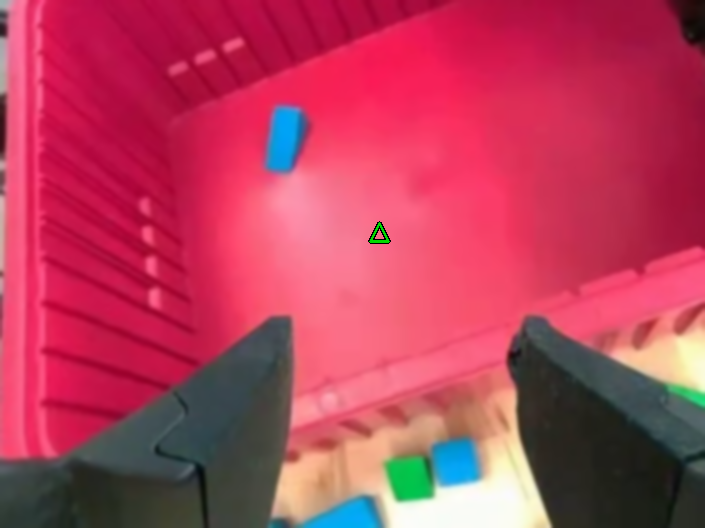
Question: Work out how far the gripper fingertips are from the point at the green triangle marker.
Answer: 428 mm.

